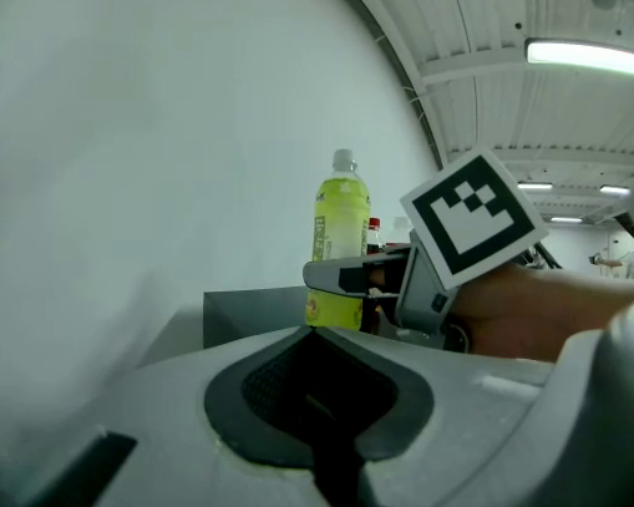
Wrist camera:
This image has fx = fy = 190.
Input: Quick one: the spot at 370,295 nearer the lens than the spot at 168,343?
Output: Yep
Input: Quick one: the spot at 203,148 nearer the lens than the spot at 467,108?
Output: Yep
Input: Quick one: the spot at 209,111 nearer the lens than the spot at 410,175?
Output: Yep
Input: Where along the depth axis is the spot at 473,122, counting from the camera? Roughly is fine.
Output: 67 inches
